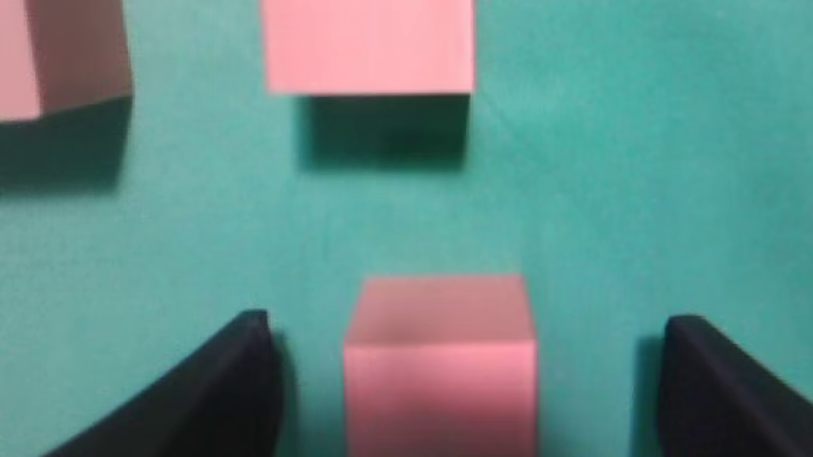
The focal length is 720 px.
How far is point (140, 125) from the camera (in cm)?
12.5
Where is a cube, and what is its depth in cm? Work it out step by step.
Pixel: (438, 387)
Edges: (344, 401), (537, 401)
Size in pixels = 537 − 344 = 193 px
Real size ≈ 2.8 cm
Distance from the camera = focal length × real size / size in pixels = 720 × 2.8 / 193 = 10.4 cm
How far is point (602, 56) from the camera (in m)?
0.125
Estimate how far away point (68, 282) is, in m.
0.130
